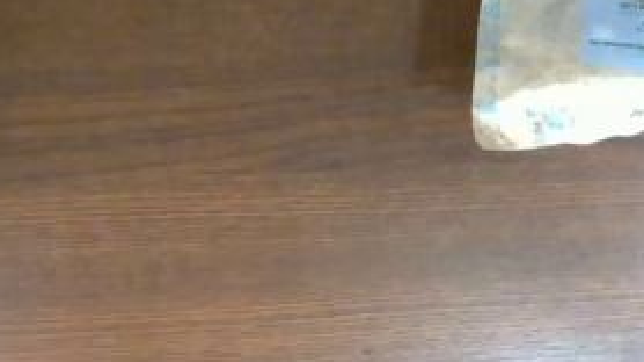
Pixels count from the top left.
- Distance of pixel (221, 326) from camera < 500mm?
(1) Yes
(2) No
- (1) Yes
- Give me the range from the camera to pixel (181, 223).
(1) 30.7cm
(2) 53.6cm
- (1) 30.7cm
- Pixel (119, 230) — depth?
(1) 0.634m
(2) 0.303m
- (2) 0.303m
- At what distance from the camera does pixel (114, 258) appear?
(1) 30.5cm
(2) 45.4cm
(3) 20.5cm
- (1) 30.5cm
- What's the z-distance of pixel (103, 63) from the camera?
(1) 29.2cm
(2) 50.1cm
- (1) 29.2cm
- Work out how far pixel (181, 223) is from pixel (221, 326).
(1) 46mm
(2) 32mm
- (1) 46mm
